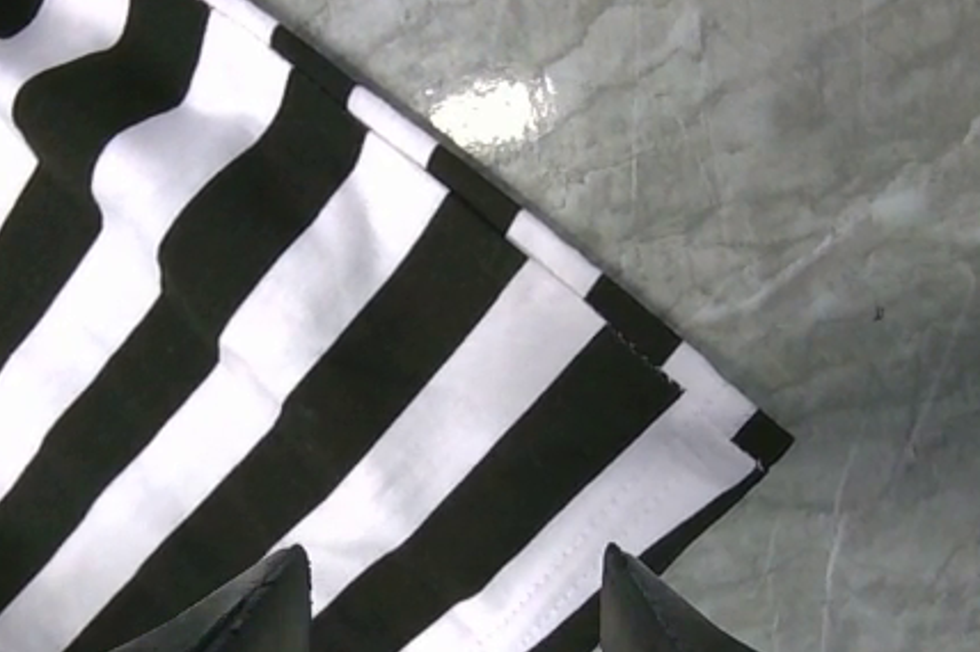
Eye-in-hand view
distance from fingertips to the striped cloth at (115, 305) ... 0.11m
